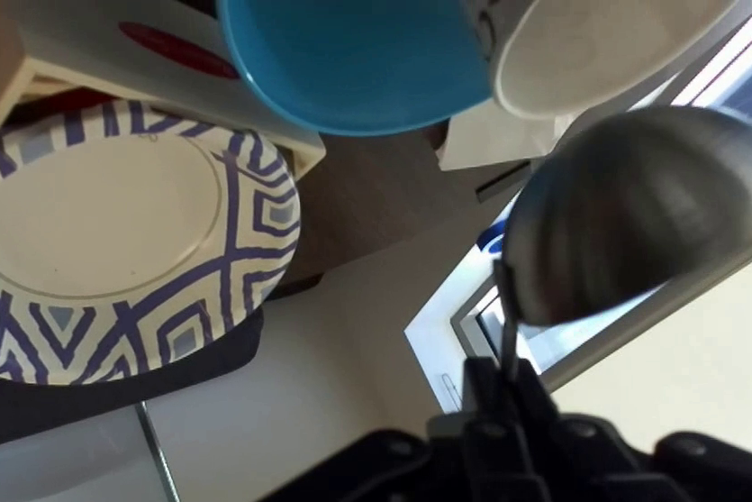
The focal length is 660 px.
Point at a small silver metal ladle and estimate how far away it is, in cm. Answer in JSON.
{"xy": [652, 215], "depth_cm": 12.8}
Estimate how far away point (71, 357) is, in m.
0.287
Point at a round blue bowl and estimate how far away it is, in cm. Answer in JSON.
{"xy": [362, 63], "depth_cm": 27.9}
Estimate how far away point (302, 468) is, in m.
1.647
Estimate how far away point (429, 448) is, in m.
0.121
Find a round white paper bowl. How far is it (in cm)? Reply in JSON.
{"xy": [246, 269], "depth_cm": 30.2}
